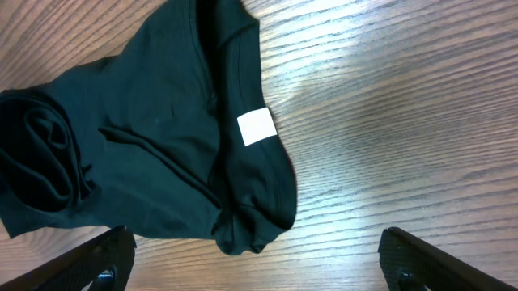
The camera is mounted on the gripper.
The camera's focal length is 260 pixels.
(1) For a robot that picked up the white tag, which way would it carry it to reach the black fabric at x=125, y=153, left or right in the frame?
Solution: left
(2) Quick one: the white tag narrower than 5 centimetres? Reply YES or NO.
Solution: YES.
